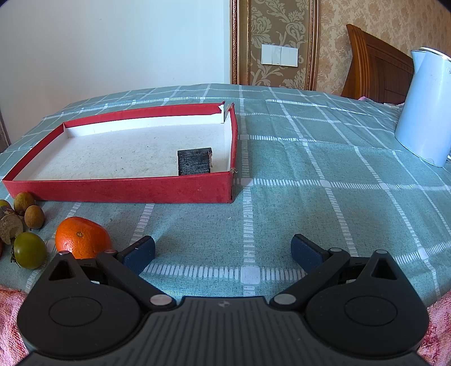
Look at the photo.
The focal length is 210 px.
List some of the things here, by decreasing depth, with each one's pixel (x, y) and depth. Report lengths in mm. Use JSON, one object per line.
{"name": "white light switch", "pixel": [289, 55], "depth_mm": 753}
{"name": "white light switch", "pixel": [276, 50], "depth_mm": 731}
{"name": "white light switch", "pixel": [266, 49], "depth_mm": 724}
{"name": "red and white box", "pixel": [130, 156], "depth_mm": 262}
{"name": "black block", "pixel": [197, 161], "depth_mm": 195}

